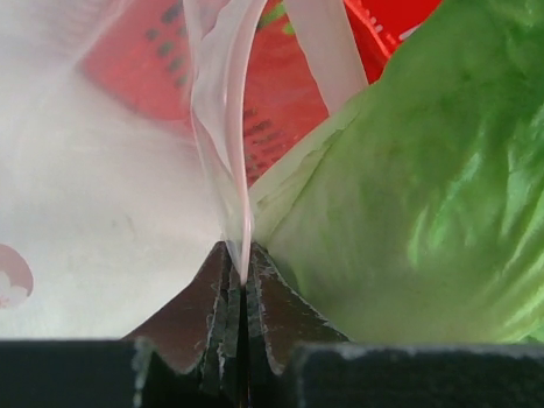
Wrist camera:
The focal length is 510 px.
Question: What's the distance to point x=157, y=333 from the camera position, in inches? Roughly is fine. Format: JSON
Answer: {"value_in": 3}

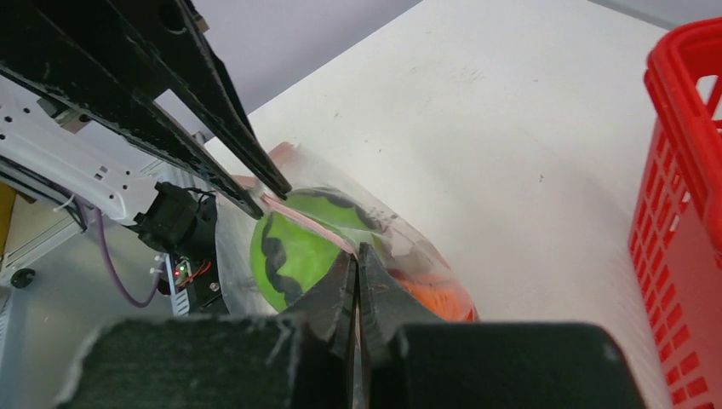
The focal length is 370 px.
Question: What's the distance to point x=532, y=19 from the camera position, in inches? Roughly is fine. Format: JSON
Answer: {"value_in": 24}

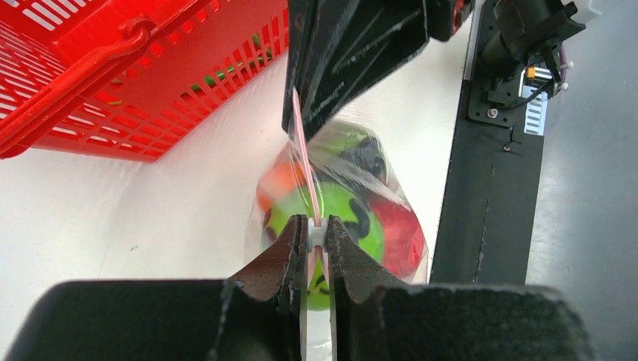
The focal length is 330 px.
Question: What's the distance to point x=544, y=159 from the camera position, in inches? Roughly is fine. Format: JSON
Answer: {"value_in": 19}

